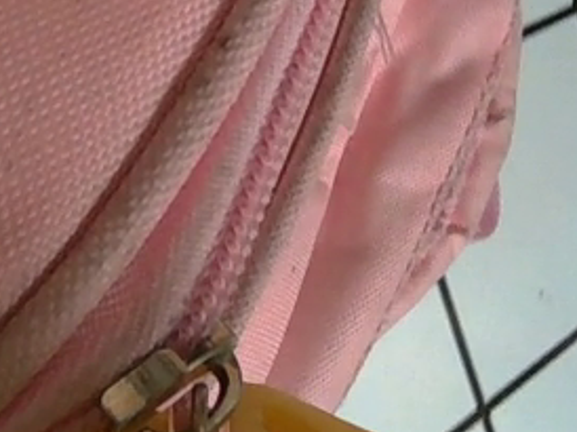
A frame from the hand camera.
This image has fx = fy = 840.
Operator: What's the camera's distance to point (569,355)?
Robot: approximately 29 cm
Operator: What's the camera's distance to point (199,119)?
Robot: approximately 8 cm
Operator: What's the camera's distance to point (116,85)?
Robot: approximately 7 cm
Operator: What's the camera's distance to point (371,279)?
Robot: approximately 16 cm
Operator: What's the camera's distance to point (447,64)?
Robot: approximately 16 cm
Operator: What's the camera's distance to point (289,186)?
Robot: approximately 10 cm
